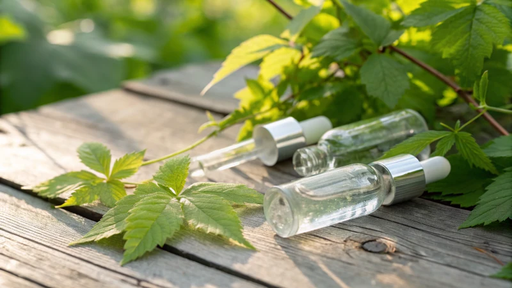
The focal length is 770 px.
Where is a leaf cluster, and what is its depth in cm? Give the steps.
Location: (173, 212)
Edges: (73, 242), (261, 194)
Size in the image = √((261 - 73)² + (242 - 194)²) = 194 px
Physical size ≈ 9.4 cm
Distance = focal length · physical size / size in the image = 770 · 9.4 / 194 = 37.3 cm
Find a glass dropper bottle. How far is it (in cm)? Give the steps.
Location: (349, 192)
Edges: (265, 216), (448, 164)
Size in the image = √((448 - 265)² + (216 - 164)²) = 190 px
Physical size ≈ 9.3 cm
Distance = focal length · physical size / size in the image = 770 · 9.3 / 190 = 37.7 cm
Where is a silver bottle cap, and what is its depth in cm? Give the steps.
Location: (402, 177)
Edges: (390, 157), (413, 198)
Size in the image = √((413 - 390)² + (198 - 157)²) = 47 px
Physical size ≈ 2.4 cm
Distance = focal length · physical size / size in the image = 770 · 2.4 / 47 = 39.3 cm
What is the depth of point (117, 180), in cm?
42.0
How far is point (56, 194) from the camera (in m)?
0.408
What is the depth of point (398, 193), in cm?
39.4
